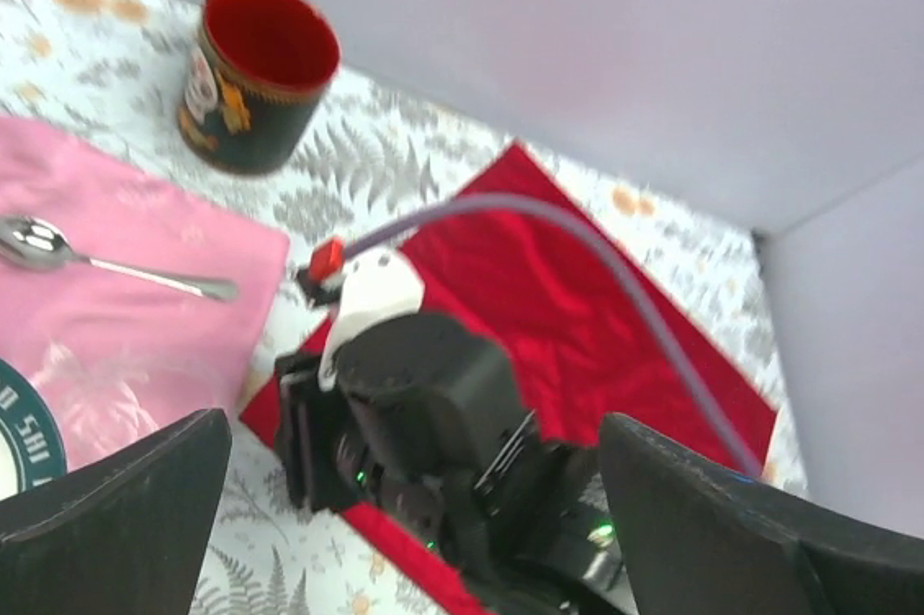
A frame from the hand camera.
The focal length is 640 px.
| the silver spoon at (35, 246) left or right of hand | Left |
| the silver spoon approach-axis distance ahead of gripper | 240 mm |
